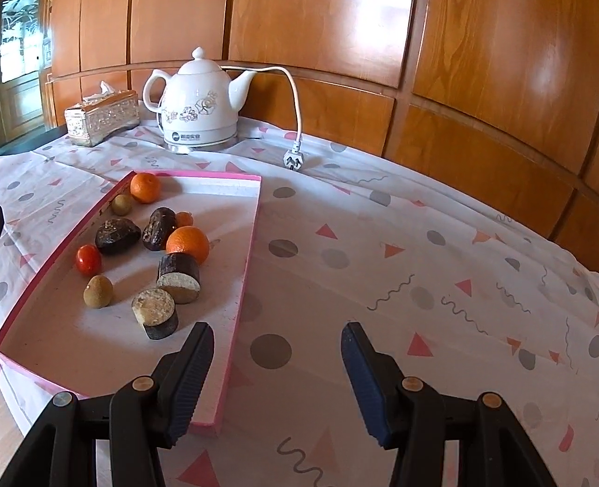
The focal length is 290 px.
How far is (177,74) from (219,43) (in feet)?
0.530

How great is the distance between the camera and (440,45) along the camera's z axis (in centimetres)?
34.8

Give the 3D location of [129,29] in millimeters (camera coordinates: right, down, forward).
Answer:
(-474, -632, 551)

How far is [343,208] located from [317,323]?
0.189m

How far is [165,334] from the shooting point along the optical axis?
186mm

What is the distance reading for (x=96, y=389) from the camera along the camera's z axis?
141 millimetres

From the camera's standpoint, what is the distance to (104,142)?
51.8 cm

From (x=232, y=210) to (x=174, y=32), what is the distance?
1.853 ft

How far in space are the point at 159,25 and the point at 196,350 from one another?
80.7cm

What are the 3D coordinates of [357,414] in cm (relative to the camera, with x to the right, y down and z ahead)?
(4.2, 11.7, 17.0)

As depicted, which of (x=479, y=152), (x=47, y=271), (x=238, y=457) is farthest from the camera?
(x=479, y=152)

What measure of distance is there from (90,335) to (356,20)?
0.571 metres

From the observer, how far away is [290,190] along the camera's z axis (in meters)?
0.391

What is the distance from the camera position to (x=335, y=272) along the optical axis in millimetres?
284

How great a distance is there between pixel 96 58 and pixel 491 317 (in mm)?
1225

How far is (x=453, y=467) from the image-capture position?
13.7cm

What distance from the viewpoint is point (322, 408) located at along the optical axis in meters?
0.171

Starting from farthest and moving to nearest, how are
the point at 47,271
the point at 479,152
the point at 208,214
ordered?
the point at 479,152 > the point at 208,214 > the point at 47,271

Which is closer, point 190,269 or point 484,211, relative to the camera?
point 190,269

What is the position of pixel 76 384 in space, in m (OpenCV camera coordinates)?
(-0.155, 0.099, 0.138)

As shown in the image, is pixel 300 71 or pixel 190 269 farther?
pixel 300 71

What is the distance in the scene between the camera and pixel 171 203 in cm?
33.3

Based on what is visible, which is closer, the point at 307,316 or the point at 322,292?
the point at 307,316
